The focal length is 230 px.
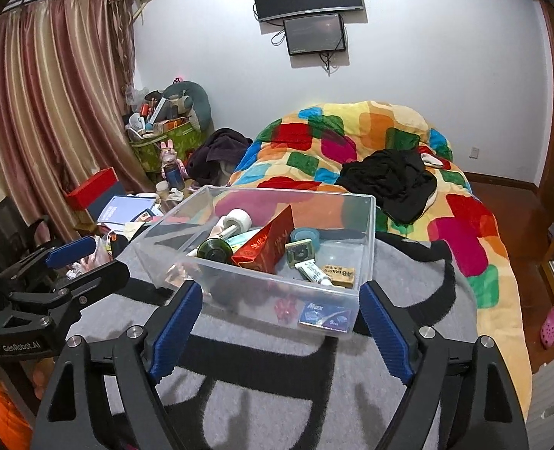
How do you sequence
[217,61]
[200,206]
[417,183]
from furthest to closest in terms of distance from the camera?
[217,61] → [417,183] → [200,206]

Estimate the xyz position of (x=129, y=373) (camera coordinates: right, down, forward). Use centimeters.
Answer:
(-4.6, 4.6, 5.1)

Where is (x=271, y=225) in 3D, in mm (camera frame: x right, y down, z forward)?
(-7, 1, 278)

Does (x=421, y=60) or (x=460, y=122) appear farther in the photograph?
(x=460, y=122)

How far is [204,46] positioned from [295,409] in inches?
84.68

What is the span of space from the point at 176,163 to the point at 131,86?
1.357 metres

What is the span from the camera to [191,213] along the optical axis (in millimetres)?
335

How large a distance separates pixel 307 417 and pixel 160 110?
6.824ft

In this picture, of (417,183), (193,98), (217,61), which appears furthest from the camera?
(193,98)

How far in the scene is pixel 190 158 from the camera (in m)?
1.070

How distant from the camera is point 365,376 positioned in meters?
0.160

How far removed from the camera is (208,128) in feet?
5.750

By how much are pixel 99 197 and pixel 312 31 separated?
162.8cm

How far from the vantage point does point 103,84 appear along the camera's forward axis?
1289 millimetres

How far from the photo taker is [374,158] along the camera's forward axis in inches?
27.92

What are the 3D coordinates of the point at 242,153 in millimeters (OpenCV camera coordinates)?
(-152, -319, 1007)

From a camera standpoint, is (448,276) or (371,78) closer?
(448,276)

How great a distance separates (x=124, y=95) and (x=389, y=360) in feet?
8.041

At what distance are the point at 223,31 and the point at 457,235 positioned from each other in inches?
77.70

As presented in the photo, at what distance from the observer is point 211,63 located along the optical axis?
1.526 meters

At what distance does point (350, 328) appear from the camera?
0.185 m

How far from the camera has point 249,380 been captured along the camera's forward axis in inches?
6.72

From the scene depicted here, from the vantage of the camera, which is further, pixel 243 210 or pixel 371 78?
pixel 371 78
